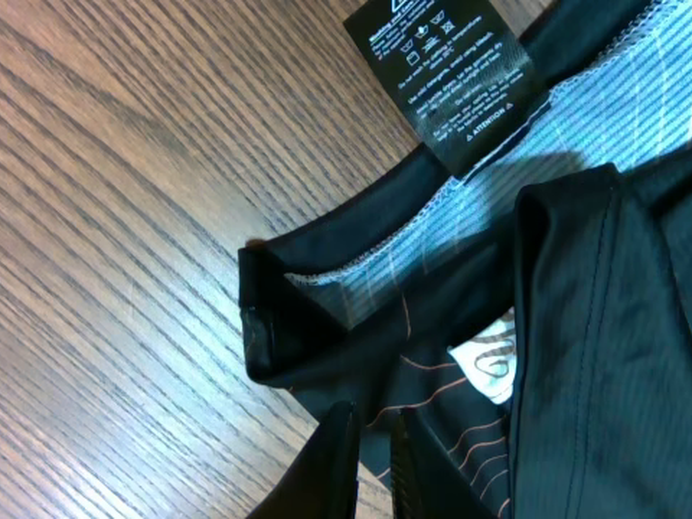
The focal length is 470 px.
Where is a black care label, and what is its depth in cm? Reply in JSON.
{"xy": [449, 59], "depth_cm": 11.1}
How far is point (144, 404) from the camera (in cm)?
16.2
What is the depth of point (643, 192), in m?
0.12
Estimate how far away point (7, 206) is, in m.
0.14
